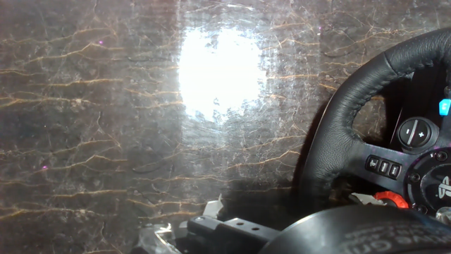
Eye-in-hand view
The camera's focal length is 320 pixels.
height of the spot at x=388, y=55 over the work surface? Its height is 5 inches.
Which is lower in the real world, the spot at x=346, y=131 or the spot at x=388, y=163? The spot at x=346, y=131 is lower.
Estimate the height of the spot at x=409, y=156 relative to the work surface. It's 5 inches up.
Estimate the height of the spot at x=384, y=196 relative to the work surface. Its height is 5 inches.
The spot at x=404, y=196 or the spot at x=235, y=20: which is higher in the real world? It's the spot at x=404, y=196.
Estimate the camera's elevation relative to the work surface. It's 17 inches up.
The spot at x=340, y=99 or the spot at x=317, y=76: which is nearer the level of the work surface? The spot at x=317, y=76 is lower.
